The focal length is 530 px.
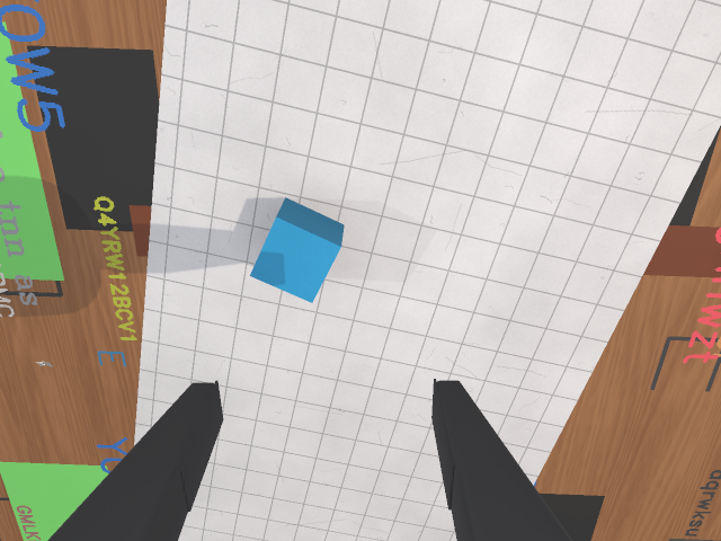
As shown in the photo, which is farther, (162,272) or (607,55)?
(162,272)

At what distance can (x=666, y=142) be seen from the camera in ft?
0.721

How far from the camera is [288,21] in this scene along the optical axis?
8.01 inches

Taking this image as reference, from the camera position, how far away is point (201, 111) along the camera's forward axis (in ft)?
0.716

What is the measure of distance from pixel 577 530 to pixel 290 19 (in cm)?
31.6

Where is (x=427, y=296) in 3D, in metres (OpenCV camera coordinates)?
(0.032, 0.013, 0.253)

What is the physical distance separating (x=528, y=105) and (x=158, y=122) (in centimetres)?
15.1

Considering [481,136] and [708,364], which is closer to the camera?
[481,136]

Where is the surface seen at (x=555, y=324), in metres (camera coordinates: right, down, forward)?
(0.094, 0.026, 0.258)

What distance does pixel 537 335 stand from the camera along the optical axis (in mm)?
260

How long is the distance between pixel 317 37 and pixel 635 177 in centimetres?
14.4

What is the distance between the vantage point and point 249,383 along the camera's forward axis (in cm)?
27.6

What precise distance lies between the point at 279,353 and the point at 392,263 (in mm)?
75

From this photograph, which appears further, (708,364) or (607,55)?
(708,364)

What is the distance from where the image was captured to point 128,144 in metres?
0.225

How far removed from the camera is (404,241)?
24.1cm

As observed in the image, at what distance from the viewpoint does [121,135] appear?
0.223m
